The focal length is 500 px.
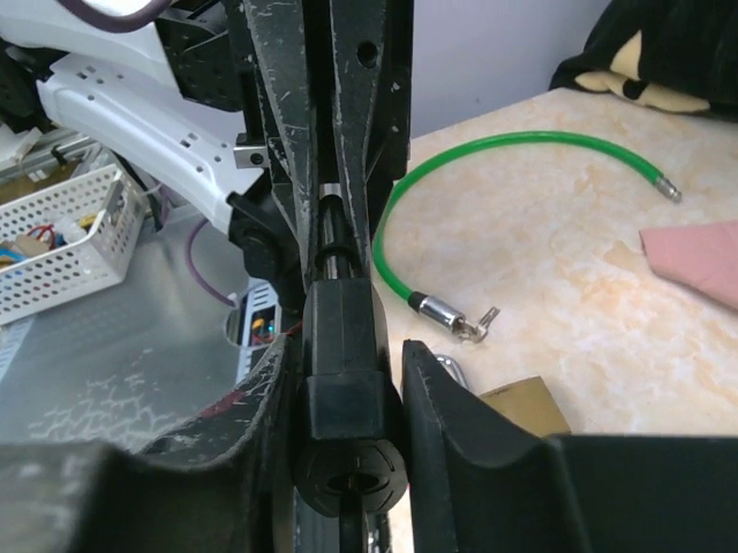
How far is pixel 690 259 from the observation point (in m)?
0.394

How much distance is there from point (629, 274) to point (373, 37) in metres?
0.352

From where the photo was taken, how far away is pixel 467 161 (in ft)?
2.044

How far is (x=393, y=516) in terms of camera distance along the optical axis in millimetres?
357

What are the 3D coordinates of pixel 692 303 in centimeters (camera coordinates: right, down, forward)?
(25.7, 2.1, 38.9)

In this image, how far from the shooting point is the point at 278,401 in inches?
3.87

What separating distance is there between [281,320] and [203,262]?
196 millimetres

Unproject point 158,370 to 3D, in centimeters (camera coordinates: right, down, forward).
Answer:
(-22.7, 10.1, 53.7)

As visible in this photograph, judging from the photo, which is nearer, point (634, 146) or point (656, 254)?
point (656, 254)

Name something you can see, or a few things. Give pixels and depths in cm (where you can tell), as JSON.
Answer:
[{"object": "brass padlock", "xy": [521, 403], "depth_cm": 36.1}, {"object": "green cable", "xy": [534, 137]}]

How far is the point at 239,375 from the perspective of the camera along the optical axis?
49.2cm

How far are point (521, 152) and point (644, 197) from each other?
162 mm

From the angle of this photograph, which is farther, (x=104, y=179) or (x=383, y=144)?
(x=104, y=179)

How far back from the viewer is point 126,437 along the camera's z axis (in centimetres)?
48.4

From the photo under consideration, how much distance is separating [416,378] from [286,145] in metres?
0.095

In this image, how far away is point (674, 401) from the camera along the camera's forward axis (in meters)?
0.343

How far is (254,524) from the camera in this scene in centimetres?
6.0
